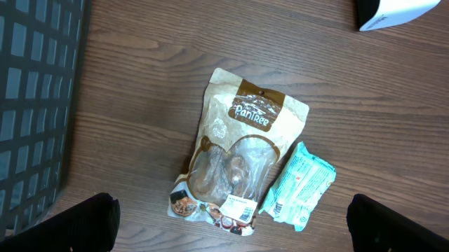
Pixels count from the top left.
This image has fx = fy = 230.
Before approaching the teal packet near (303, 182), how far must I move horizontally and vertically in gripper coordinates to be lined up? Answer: Right 0.116 m, down 0.151 m.
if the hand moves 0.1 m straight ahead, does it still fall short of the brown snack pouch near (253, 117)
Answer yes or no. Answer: Yes.
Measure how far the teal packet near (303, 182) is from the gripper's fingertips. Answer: 0.274 m.
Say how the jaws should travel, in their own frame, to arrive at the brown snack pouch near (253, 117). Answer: Right 0.041 m, down 0.064 m, forward 0.236 m.
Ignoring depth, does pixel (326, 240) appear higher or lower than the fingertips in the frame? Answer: Lower.
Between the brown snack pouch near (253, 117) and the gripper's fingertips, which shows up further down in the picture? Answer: The gripper's fingertips.
